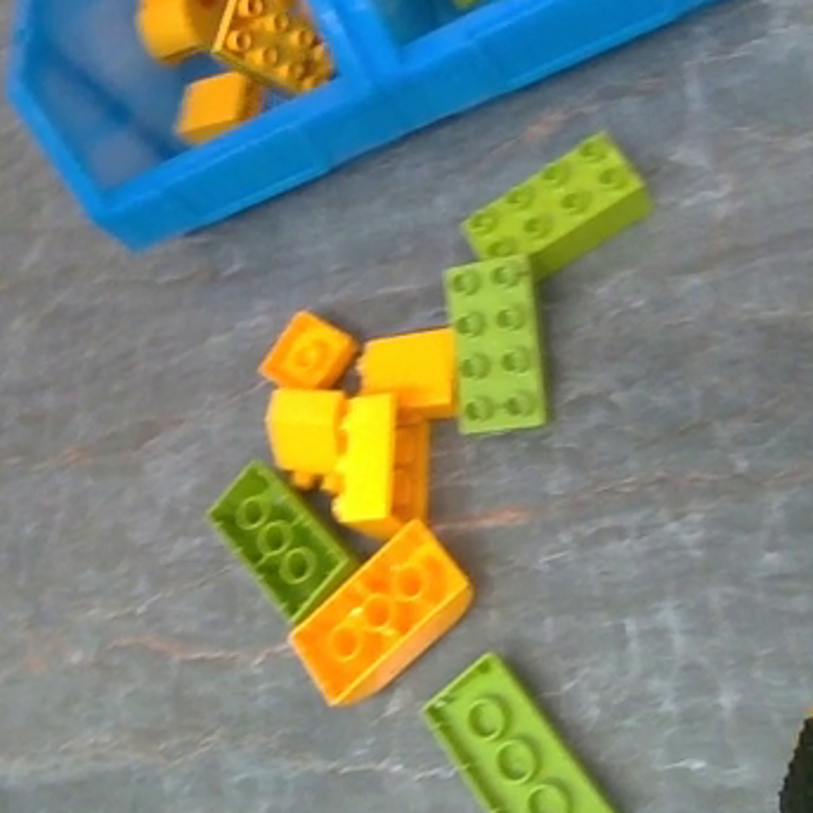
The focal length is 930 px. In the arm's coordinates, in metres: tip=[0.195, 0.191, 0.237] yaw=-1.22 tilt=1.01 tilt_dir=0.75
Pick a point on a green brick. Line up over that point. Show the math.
Green brick: pixel (506, 750)
Going straight down, the gripper lands at: (728, 804)
Offset right in the image ≈ -0.063 m
Offset up in the image ≈ 0.018 m
Image right, in the arm's axes = (cos(yaw), sin(yaw)) = (cos(-1.22), sin(-1.22)) = (0.344, -0.939)
Image up, in the arm's axes = (-sin(yaw), cos(yaw)) = (0.939, 0.344)
Move = offset right · image right + offset up · image up = -0.063 · (0.344, -0.939) + 0.018 · (0.939, 0.344) = (-0.005, 0.065) m
New position = tip + move = (0.195, 0.191) + (-0.005, 0.065) = (0.190, 0.256) m
Distance to move = √((-0.005)² + 0.065²) = 0.065 m
Already lined up (within 0.02 m)? 0.065 ≥ 0.02, so no
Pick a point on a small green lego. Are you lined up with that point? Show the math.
Small green lego: pixel (490, 296)
Going straight down, the gripper lands at: (728, 804)
Offset right in the image ≈ -0.049 m
Offset up in the image ≈ 0.174 m
Image right, in the arm's axes = (cos(yaw), sin(yaw)) = (cos(-1.22), sin(-1.22)) = (0.344, -0.939)
Image up, in the arm's axes = (-sin(yaw), cos(yaw)) = (0.939, 0.344)
Move = offset right · image right + offset up · image up = -0.049 · (0.344, -0.939) + 0.174 · (0.939, 0.344) = (0.147, 0.106) m
New position = tip + move = (0.195, 0.191) + (0.147, 0.106) = (0.342, 0.297) m
Distance to move = √(0.147² + 0.106²) = 0.181 m
Lined up (within 0.02 m)? 0.181 ≥ 0.02, so no
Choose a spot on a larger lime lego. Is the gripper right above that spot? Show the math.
Larger lime lego: pixel (589, 194)
Going straight down, the gripper lands at: (728, 804)
Offset right in the image ≈ -0.009 m
Offset up in the image ≈ 0.209 m
Image right, in the arm's axes = (cos(yaw), sin(yaw)) = (cos(-1.22), sin(-1.22)) = (0.344, -0.939)
Image up, in the arm's axes = (-sin(yaw), cos(yaw)) = (0.939, 0.344)
Move = offset right · image right + offset up · image up = -0.009 · (0.344, -0.939) + 0.209 · (0.939, 0.344) = (0.193, 0.080) m
New position = tip + move = (0.195, 0.191) + (0.193, 0.080) = (0.388, 0.271) m
Distance to move = √(0.193² + 0.080²) = 0.209 m
Lined up (within 0.02 m)? 0.209 ≥ 0.02, so no
